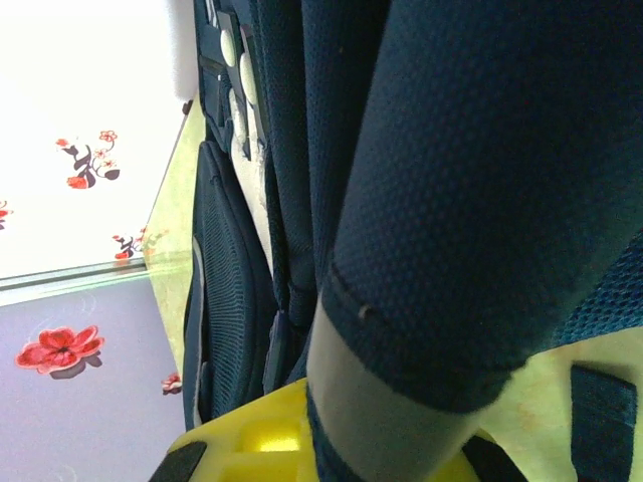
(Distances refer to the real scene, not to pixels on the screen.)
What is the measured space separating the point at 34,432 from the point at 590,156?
760 millimetres

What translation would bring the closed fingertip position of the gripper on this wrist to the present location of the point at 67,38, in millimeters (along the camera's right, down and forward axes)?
(-228, -216, 248)

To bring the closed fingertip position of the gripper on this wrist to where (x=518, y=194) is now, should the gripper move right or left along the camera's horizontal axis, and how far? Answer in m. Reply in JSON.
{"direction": "right", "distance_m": 0.019}

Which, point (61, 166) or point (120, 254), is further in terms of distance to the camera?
point (120, 254)

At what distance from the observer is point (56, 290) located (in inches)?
26.45

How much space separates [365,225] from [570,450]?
200 mm

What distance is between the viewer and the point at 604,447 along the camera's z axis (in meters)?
0.169

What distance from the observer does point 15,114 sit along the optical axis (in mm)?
385

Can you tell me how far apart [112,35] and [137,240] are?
405mm

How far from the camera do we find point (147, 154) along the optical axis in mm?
505

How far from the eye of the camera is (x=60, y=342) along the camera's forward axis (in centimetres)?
64.4

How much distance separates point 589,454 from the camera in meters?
0.174

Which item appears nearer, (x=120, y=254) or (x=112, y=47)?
(x=112, y=47)

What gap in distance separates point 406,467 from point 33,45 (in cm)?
43.4

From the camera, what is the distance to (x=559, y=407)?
0.183 metres

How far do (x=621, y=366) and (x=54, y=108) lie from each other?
0.500 meters

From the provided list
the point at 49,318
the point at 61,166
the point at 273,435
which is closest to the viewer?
the point at 273,435

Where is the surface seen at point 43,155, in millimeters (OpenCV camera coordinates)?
(-321, -99, 442)

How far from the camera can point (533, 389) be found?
0.191 metres

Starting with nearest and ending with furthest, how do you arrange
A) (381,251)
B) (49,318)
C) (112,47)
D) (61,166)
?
(381,251) < (112,47) < (61,166) < (49,318)

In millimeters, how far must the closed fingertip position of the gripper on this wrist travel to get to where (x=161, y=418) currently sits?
688

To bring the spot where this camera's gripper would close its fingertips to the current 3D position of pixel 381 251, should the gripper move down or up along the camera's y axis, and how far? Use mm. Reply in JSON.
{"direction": "up", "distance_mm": 35}

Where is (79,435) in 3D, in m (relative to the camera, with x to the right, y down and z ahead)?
(-0.377, 0.299, 0.597)

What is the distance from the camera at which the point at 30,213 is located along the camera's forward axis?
51.7 cm

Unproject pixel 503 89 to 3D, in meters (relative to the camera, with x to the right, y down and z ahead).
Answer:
(0.018, -0.015, 0.040)

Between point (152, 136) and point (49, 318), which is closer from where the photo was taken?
point (152, 136)

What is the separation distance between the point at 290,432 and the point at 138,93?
44.5cm
